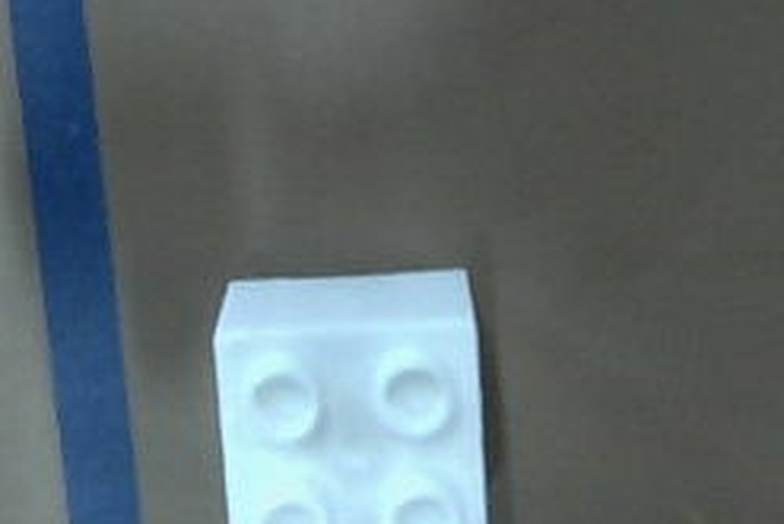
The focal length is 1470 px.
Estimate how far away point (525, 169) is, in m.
0.191
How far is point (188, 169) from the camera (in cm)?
19.3
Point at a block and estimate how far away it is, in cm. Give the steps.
Position in the image: (344, 373)
Opposite edges: (221, 431), (481, 417)
Apparent size = √((481 − 221)² + (431 − 417)²) = 260 px
Real size ≈ 3.2 cm
Depth = focal length × real size ÷ apparent size = 1470 × 3.2 ÷ 260 = 18.1 cm
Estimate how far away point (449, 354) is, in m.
0.179
